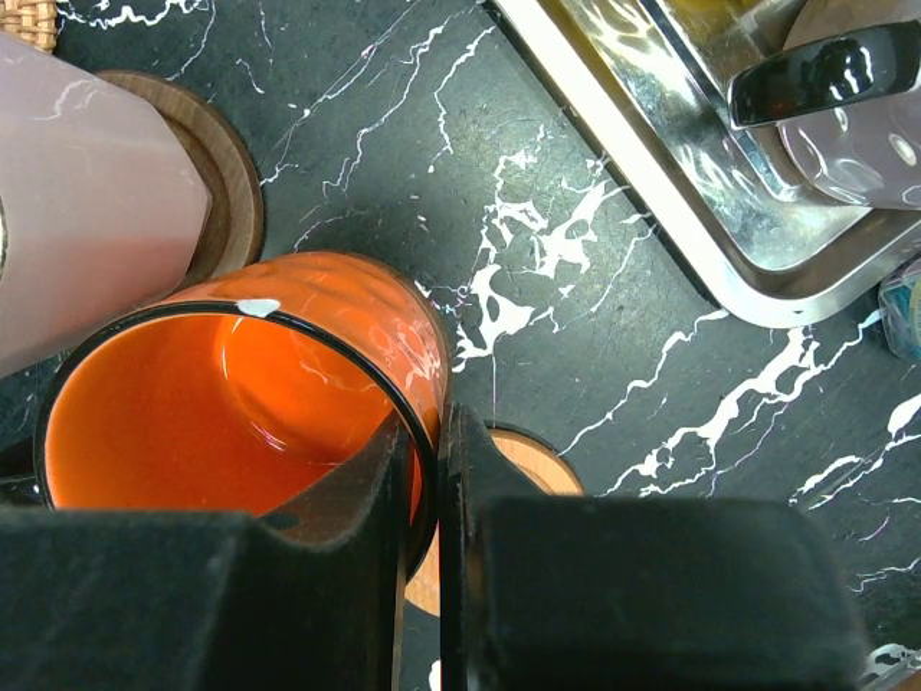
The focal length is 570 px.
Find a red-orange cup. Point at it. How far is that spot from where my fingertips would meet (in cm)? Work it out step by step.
Where the fingertips would meet: at (430, 414), depth: about 14.9 cm
Red-orange cup: at (222, 396), depth: about 17.5 cm
Forward = object depth - fingertip depth = 17.5 - 14.9 = 2.6 cm
Right of the fingertips: about -6.6 cm
Down from the fingertips: about -0.3 cm
Distance = sqrt(forward^2 + right^2 + down^2) = sqrt(2.6^2 + (-6.6)^2 + (-0.3)^2) = 7.1 cm
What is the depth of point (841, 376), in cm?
22.7
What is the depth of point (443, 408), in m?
0.144
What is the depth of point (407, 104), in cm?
19.9
